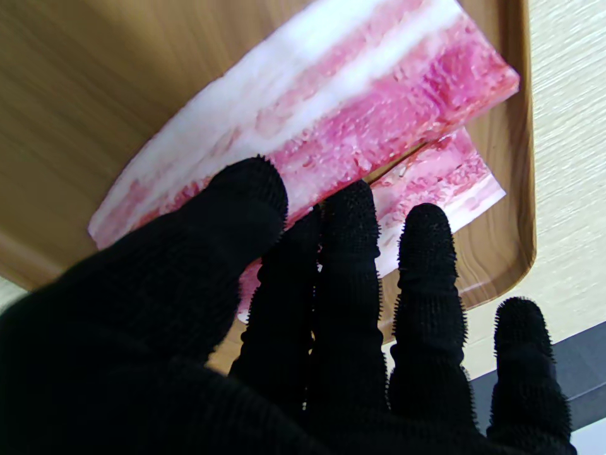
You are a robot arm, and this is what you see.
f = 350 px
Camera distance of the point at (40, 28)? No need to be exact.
Somewhere near 10 centimetres.
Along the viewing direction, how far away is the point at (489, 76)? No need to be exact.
Its depth is about 11 centimetres.
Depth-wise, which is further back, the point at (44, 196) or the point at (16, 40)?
Probably the point at (44, 196).
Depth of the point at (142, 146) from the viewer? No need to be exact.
Its depth is about 13 centimetres.
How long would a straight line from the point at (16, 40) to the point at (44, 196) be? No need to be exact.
They're about 6 centimetres apart.
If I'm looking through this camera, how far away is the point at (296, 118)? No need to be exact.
It's roughly 12 centimetres from the lens.
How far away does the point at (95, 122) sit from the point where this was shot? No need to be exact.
The point at (95, 122) sits about 12 centimetres away.
